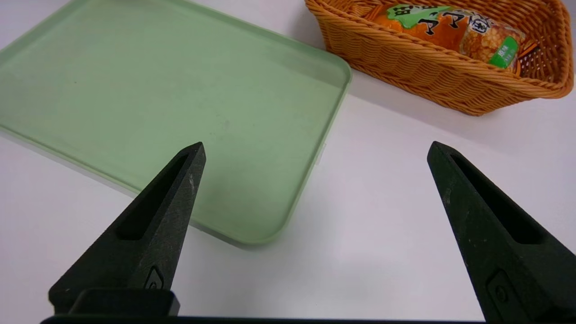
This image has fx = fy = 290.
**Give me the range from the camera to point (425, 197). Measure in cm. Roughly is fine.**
approximately 31 centimetres

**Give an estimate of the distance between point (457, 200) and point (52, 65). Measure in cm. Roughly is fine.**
approximately 44 centimetres

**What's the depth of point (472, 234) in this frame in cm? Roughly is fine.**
approximately 9 centimetres

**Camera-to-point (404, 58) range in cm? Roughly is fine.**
approximately 33 centimetres

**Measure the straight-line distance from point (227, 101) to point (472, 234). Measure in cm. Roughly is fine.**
approximately 30 centimetres

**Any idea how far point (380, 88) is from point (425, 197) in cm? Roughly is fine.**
approximately 15 centimetres

